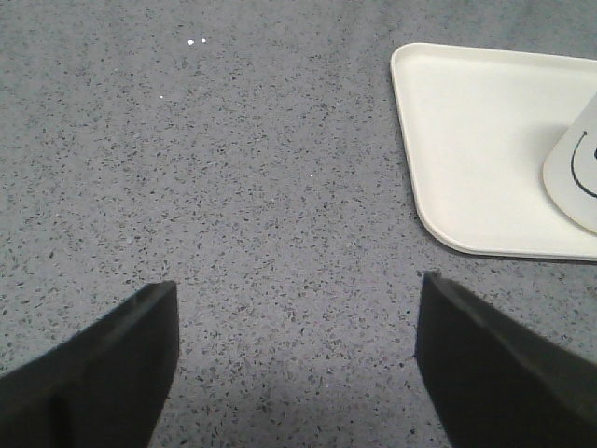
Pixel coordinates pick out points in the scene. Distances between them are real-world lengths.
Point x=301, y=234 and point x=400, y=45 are 24 cm apart.
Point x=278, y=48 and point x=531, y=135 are 22 cm apart.
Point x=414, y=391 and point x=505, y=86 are 29 cm apart.
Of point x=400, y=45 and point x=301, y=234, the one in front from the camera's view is point x=301, y=234.
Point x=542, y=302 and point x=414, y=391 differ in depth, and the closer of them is point x=414, y=391.
